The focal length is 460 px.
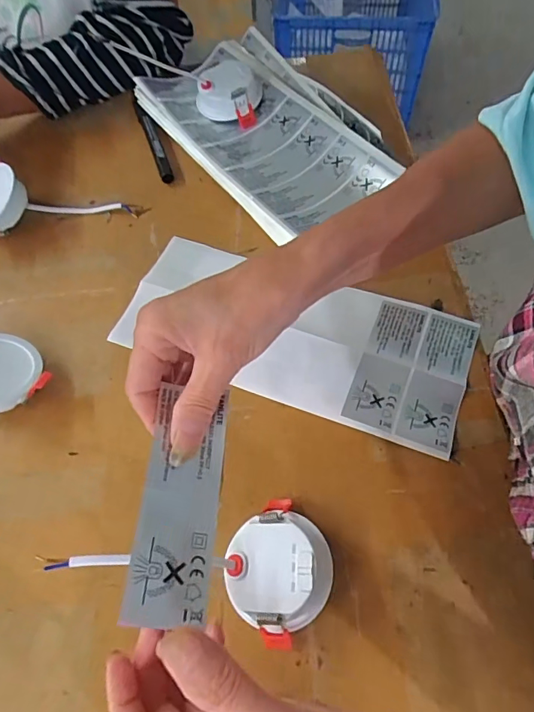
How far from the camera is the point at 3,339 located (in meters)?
0.385

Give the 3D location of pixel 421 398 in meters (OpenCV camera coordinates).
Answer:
(0.122, 0.034, 0.366)

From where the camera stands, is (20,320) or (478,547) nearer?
(478,547)

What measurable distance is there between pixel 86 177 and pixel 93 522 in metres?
0.369

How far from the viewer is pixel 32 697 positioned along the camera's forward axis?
290 mm

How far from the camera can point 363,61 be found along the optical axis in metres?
0.555

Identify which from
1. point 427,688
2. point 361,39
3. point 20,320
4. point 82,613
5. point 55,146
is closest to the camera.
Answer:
point 427,688

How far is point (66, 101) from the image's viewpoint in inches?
21.18

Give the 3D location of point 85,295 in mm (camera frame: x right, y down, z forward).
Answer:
(-170, -57, 435)

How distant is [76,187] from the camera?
50.1 cm

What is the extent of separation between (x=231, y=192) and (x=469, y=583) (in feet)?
1.289

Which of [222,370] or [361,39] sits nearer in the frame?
[222,370]

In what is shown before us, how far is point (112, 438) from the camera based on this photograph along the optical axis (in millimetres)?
366

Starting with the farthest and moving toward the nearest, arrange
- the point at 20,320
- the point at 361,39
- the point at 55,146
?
the point at 361,39 → the point at 55,146 → the point at 20,320

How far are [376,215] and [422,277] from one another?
0.535ft

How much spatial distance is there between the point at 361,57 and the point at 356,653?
60.8 cm

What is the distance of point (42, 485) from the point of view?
0.355 m

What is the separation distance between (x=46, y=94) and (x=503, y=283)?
4.007 feet

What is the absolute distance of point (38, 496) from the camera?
35.1cm

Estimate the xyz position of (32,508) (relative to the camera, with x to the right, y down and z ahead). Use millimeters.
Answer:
(-176, 114, 348)

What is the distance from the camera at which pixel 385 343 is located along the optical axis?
0.392 m

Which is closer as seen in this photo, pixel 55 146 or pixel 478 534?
pixel 478 534

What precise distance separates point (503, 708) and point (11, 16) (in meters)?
0.800
